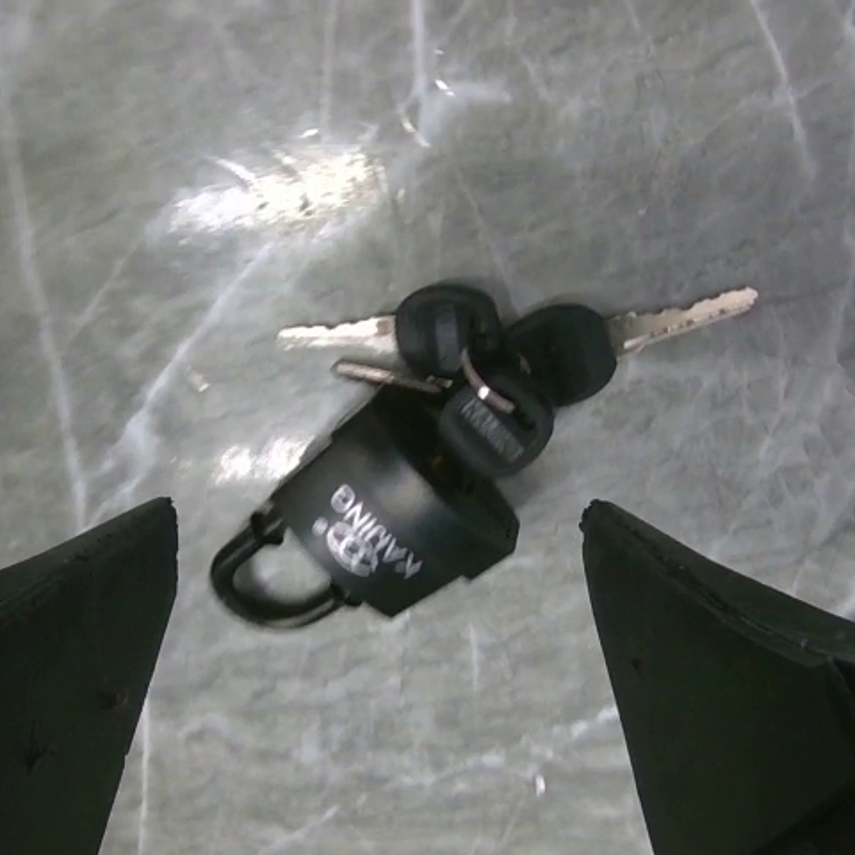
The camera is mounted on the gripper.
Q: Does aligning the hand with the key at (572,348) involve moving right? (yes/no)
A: yes
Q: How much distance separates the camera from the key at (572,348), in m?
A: 0.179m
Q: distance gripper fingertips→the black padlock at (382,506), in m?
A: 0.038m
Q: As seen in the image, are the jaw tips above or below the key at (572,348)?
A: below
